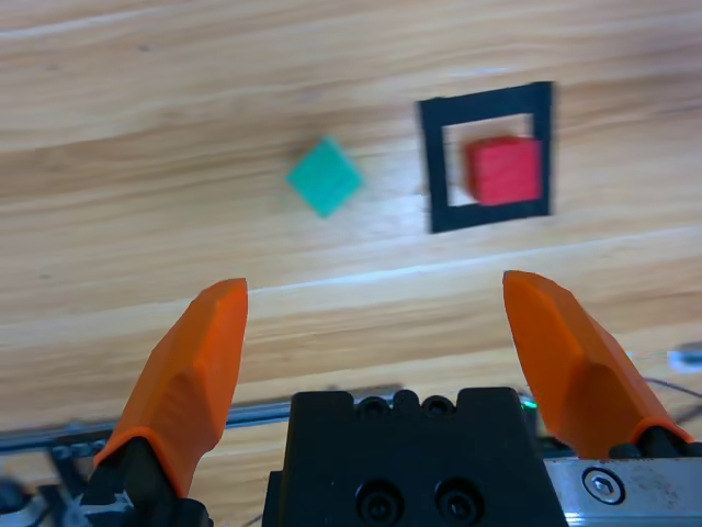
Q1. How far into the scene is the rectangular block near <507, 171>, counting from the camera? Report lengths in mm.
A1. 296 mm or so.

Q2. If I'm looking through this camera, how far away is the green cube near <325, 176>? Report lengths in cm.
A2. Close to 29.6 cm.

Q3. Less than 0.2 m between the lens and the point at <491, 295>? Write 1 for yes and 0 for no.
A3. 0

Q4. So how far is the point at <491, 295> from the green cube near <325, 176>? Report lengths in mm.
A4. I'd say 183 mm.

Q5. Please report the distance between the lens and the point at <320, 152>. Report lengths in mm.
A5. Depth: 291 mm.

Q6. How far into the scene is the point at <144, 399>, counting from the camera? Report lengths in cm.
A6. Estimated at 8.7 cm.

